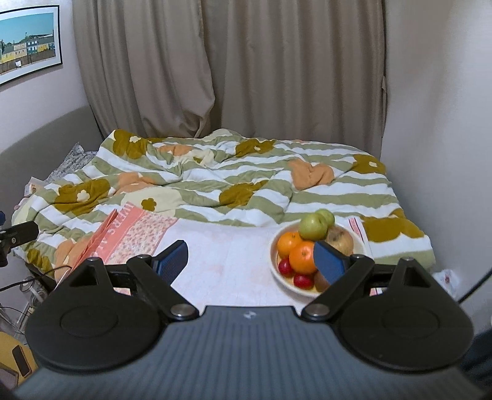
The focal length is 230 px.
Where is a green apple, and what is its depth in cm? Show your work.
Location: (313, 227)
Opposite edges: (299, 224), (327, 229)
Apparent size = √((327 − 299)² + (229 − 224)²) = 28 px
Real size ≈ 5.4 cm
Depth = focal length × real size / apparent size = 230 × 5.4 / 28 = 44.4 cm
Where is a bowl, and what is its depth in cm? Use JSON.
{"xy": [287, 284], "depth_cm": 36.5}
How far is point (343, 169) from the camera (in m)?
1.072
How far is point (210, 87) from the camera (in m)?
1.317
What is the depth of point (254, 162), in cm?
119.8
